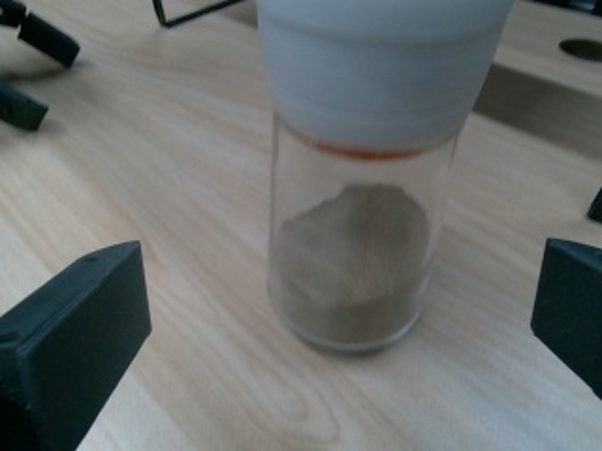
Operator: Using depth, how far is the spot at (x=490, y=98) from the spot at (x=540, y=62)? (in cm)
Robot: 10.0 centimeters
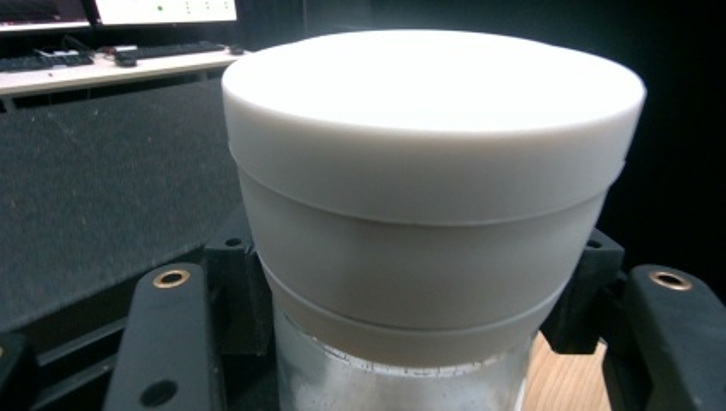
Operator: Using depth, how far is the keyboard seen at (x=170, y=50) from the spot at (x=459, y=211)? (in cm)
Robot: 229.9 centimeters
